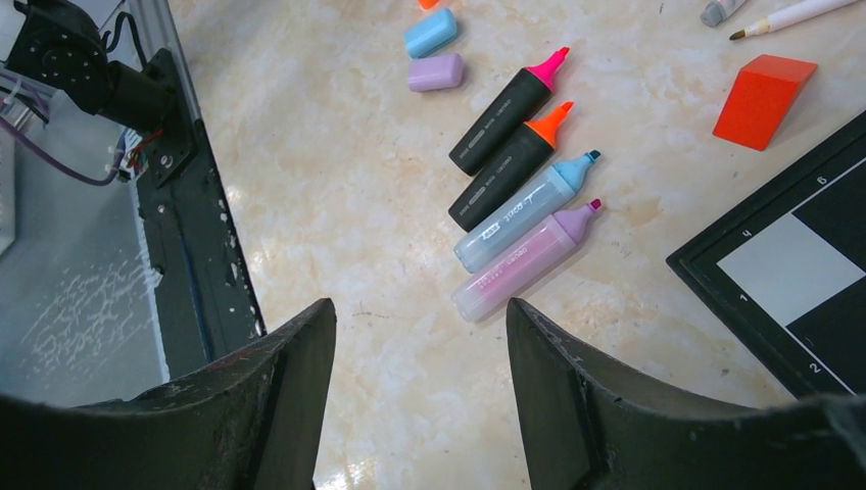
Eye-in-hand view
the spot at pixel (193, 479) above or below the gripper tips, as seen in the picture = below
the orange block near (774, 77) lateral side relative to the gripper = right
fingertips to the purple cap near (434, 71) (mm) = 219
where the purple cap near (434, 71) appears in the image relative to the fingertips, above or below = above
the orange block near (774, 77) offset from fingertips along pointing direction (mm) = 109
